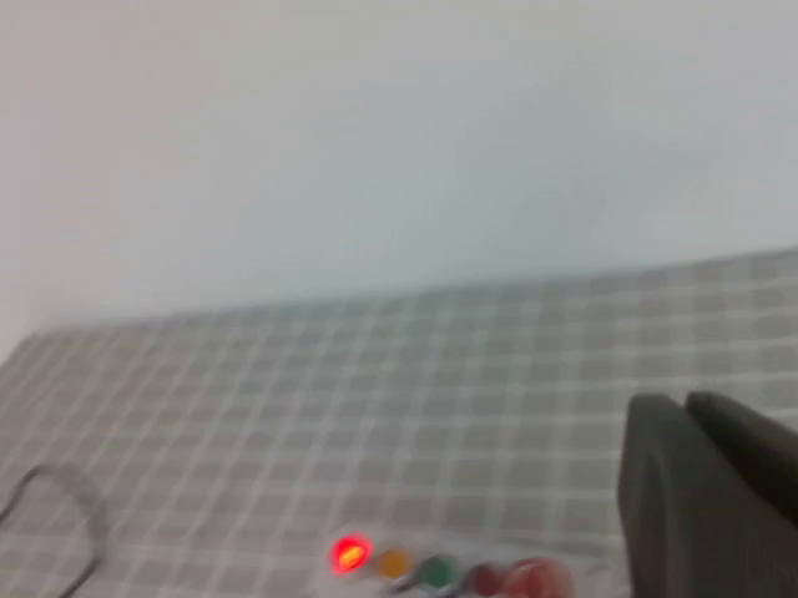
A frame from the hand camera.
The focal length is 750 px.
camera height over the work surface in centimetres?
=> 48.8
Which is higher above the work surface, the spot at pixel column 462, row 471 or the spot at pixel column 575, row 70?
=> spot at pixel column 575, row 70
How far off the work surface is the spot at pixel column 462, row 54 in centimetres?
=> 26.4
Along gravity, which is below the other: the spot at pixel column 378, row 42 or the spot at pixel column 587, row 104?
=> spot at pixel column 587, row 104
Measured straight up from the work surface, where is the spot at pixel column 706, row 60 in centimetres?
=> 20.6
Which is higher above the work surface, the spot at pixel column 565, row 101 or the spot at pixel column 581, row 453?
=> spot at pixel column 565, row 101
